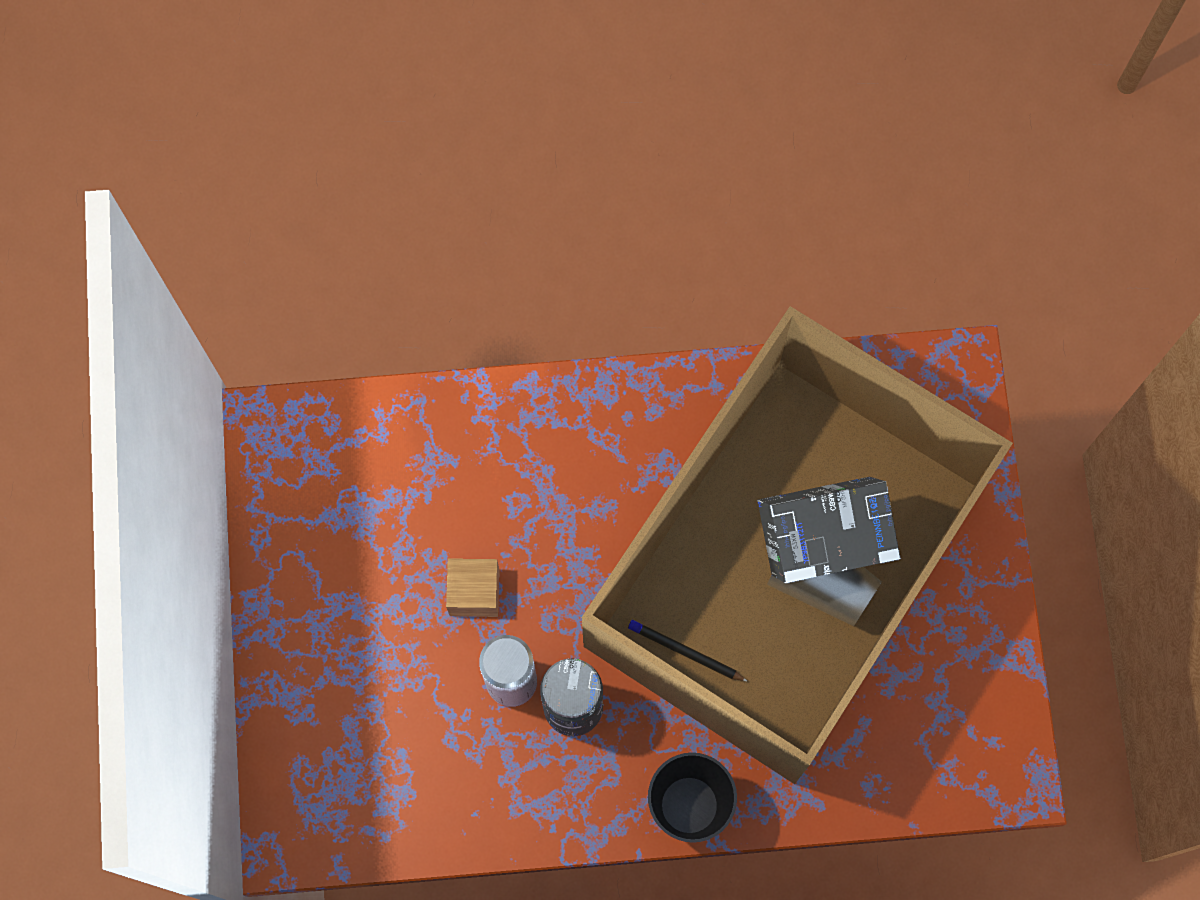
What's the depth to the jar seen at (572, 697) (m)? A rough figure will do. 2.1
From where this photo was taken, how far away is the can seen at (508, 670) (m)? A rough figure will do. 2.1
What is the depth value of the block seen at (472, 587) (m)? A rough figure will do. 2.2
Between the pen seen at (685, 650) and the block seen at (472, 587), what's the distance (m)? A rough figure will do. 0.2
Distance of the pen seen at (685, 650) from the lens (m)? A rough figure will do. 2.3
If I'm looking through this camera, how far away is point (1169, 263) (m)? A rough figure will do. 3.1
point (698, 492) vs point (764, 334), which is further away point (764, 334)
